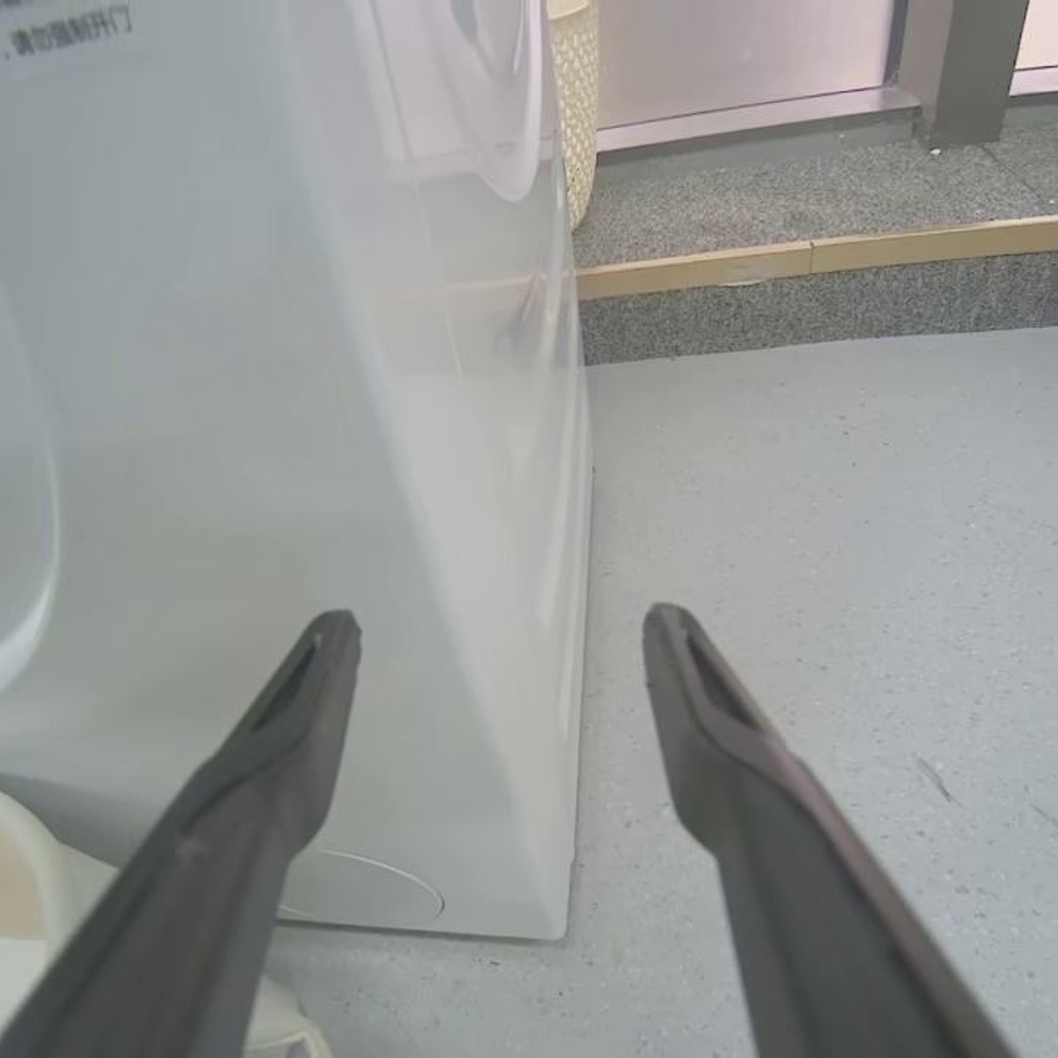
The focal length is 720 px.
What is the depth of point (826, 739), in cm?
46.4
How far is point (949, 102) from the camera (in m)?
0.813
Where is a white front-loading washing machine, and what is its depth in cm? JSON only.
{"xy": [225, 443], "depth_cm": 15.7}
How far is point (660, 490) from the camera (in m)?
0.663
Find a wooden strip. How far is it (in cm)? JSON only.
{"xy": [1035, 232], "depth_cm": 68.7}
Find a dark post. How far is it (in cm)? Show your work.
Pixel: (958, 66)
Edge pixels: (899, 71), (1013, 76)
Size in pixels = √((1013 − 899)² + (76 − 71)²) = 114 px
Physical size ≈ 12.9 cm
Distance = focal length × physical size ÷ size in pixels = 720 × 12.9 ÷ 114 = 81.5 cm
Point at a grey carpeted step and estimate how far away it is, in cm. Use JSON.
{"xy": [1035, 146], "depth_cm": 79.6}
